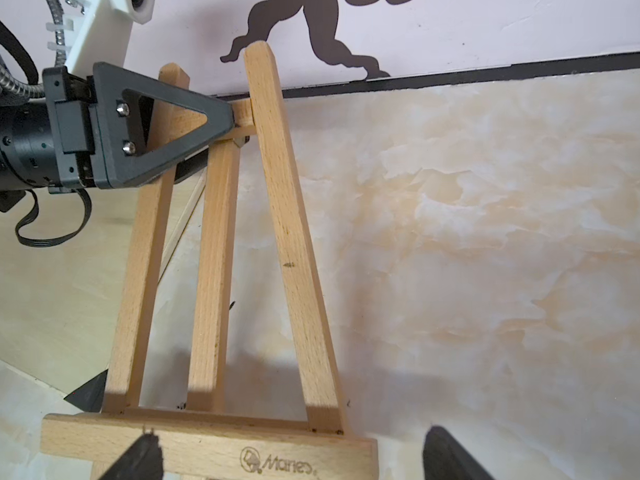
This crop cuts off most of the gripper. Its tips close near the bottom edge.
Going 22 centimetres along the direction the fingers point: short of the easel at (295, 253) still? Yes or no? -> No
